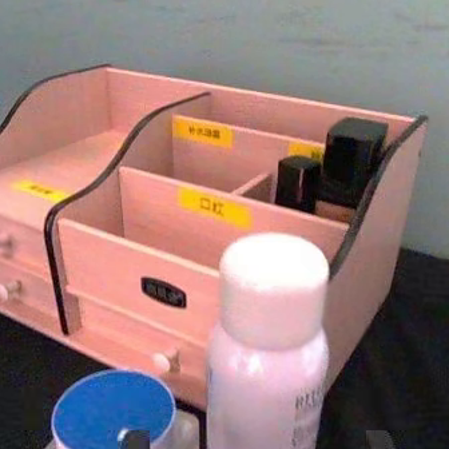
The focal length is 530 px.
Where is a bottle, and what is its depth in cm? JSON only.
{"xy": [269, 341], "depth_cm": 16.7}
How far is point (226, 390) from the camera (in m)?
0.182
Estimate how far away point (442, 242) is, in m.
0.472
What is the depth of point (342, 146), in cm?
27.9
